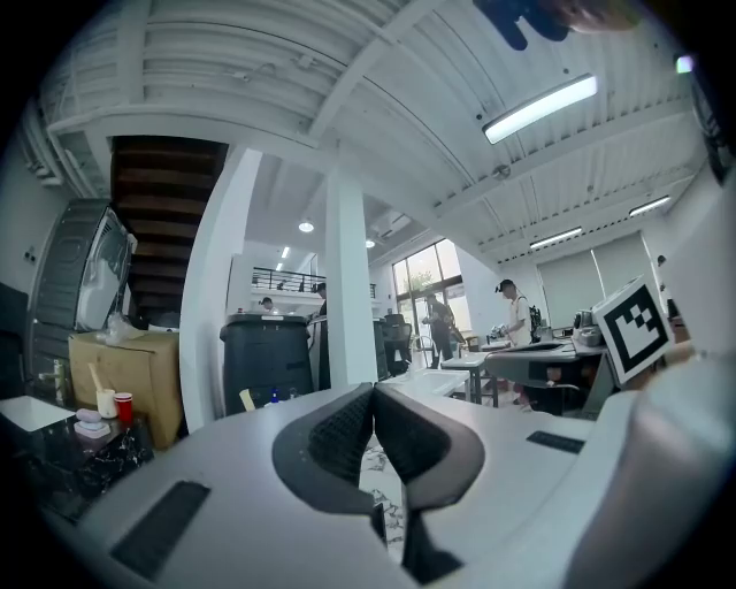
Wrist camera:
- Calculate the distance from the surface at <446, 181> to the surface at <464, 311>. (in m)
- About 4.31 m.
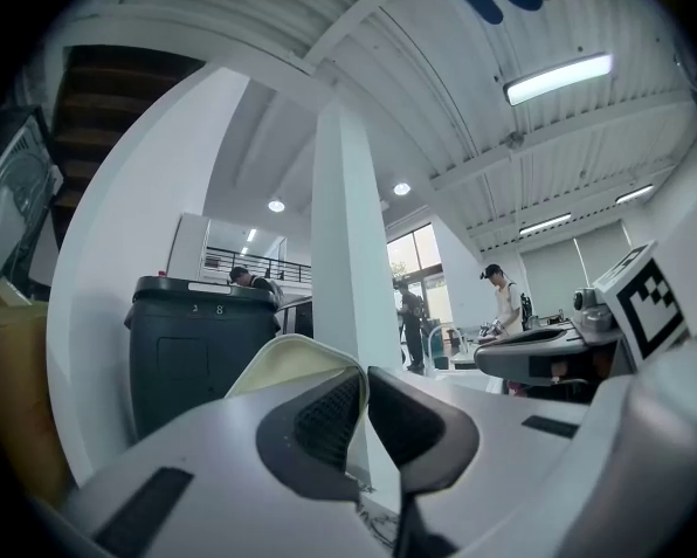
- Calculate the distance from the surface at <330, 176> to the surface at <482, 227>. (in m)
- About 3.62 m.
